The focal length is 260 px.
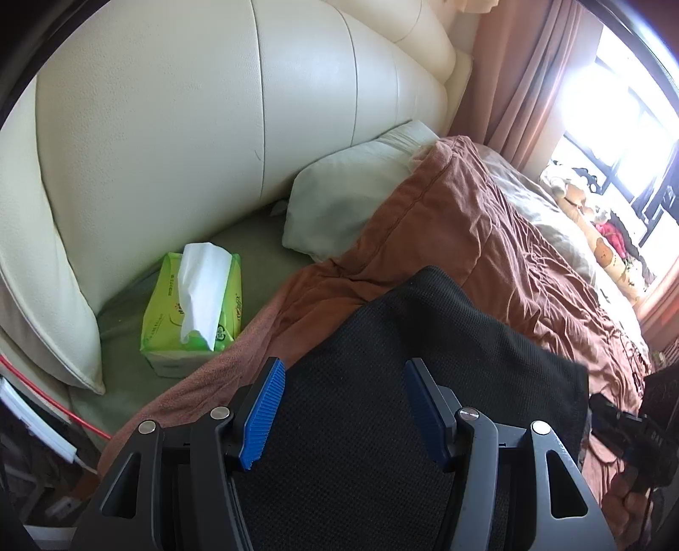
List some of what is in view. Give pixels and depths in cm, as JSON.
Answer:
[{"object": "cream headboard", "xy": [191, 127], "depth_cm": 17.0}, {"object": "black pants", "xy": [368, 381], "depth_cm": 15.5}, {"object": "brown blanket", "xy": [488, 237], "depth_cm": 31.9}]

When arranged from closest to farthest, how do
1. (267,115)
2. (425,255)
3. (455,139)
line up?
1. (267,115)
2. (425,255)
3. (455,139)

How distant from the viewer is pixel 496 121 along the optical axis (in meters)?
0.96

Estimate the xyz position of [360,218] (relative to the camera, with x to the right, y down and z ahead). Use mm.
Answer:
(26, -96, 321)

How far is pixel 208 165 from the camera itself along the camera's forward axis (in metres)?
0.21

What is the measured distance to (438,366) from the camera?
173mm

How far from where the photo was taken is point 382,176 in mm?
334

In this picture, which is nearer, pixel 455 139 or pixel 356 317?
pixel 356 317

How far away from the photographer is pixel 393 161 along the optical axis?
0.37 metres

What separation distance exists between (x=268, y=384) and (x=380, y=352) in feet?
0.31

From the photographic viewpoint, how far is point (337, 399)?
0.469 ft

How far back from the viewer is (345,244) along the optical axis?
33.4 cm

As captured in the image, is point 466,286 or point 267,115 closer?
point 267,115

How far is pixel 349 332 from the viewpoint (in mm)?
180

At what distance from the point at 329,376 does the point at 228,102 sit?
0.26 meters

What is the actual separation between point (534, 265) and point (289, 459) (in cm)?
77.0

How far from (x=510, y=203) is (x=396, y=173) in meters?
0.61

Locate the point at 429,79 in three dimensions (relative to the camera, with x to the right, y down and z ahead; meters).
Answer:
(0.323, -0.774, 0.658)
